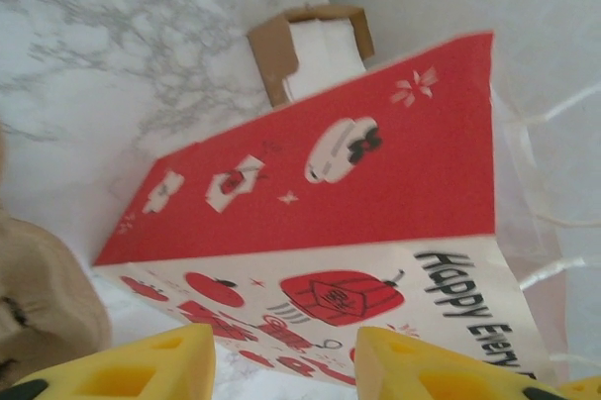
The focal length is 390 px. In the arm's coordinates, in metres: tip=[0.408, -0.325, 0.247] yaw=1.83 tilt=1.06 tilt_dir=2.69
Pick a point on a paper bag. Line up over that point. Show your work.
Paper bag: at (271, 226)
Where the gripper would land: (41, 320)
Error right in the image ≈ 0.051 m
Error up in the image ≈ 0.044 m
Image right, in the arm's axes = (cos(yaw), sin(yaw)) = (cos(1.83), sin(1.83)) = (-0.256, 0.967)
Image up, in the arm's axes = (-sin(yaw), cos(yaw)) = (-0.967, -0.256)
Move = error right × image right + error up × image up = 0.051 × (-0.256, 0.967) + 0.044 × (-0.967, -0.256) = (-0.056, 0.038) m
New position = tip + move = (0.408, -0.325) + (-0.056, 0.038) = (0.352, -0.287) m
Length of the move = √((-0.056)² + 0.038²) = 0.068 m
Lined up to begin with (within 0.02 m)? 0.068 ≥ 0.02, so no
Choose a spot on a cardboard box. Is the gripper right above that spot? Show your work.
Cardboard box: at (269, 38)
Where the gripper would land: (41, 320)
Error right in the image ≈ 0.190 m
Error up in the image ≈ 0.294 m
Image right, in the arm's axes = (cos(yaw), sin(yaw)) = (cos(1.83), sin(1.83)) = (-0.256, 0.967)
Image up, in the arm's axes = (-sin(yaw), cos(yaw)) = (-0.967, -0.256)
Move = error right × image right + error up × image up = 0.190 × (-0.256, 0.967) + 0.294 × (-0.967, -0.256) = (-0.333, 0.108) m
New position = tip + move = (0.408, -0.325) + (-0.333, 0.108) = (0.075, -0.217) m
Length of the move = √((-0.333)² + 0.108²) = 0.350 m
Lined up (within 0.02 m)? 0.350 ≥ 0.02, so no
